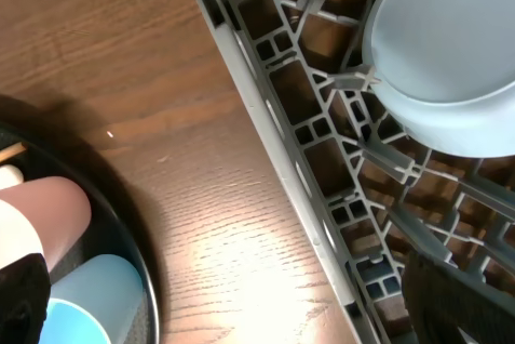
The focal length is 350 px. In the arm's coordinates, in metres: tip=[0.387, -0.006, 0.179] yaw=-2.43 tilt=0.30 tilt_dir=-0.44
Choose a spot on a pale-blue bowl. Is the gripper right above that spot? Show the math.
Pale-blue bowl: at (476, 57)
Where the gripper would land: (254, 160)
Offset right in the picture ≈ 0.101 m
Offset up in the picture ≈ 0.067 m
Picture right, in the arm's axes = (cos(yaw), sin(yaw)) = (cos(-2.43), sin(-2.43)) = (-0.757, -0.653)
Picture up, in the arm's axes = (-sin(yaw), cos(yaw)) = (0.653, -0.757)
Move = offset right × picture right + offset up × picture up = 0.101 × (-0.757, -0.653) + 0.067 × (0.653, -0.757) = (-0.033, -0.117) m
New position = tip + move = (0.387, -0.006) + (-0.033, -0.117) = (0.354, -0.123) m
Length of the move = √((-0.033)² + (-0.117)²) = 0.122 m
Lined up (within 0.02 m)? 0.122 ≥ 0.02, so no
